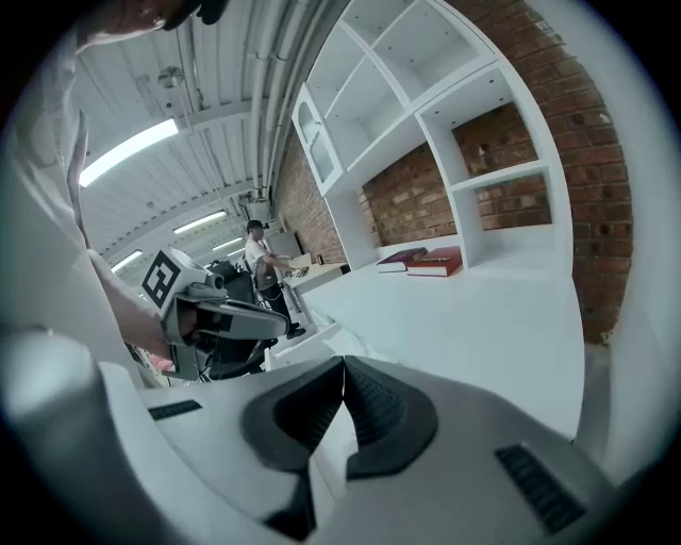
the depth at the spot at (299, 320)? 259.6 centimeters
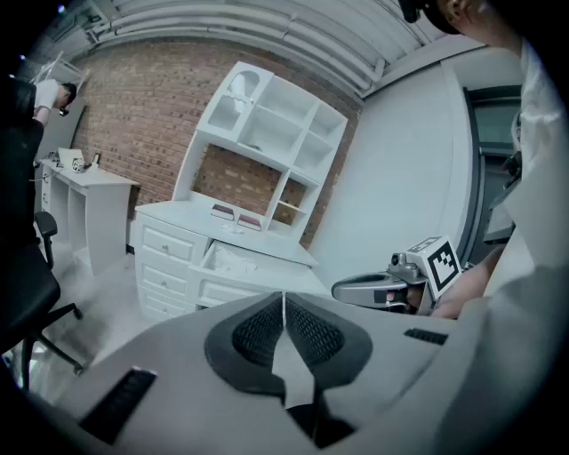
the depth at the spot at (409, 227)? 61.8 centimeters
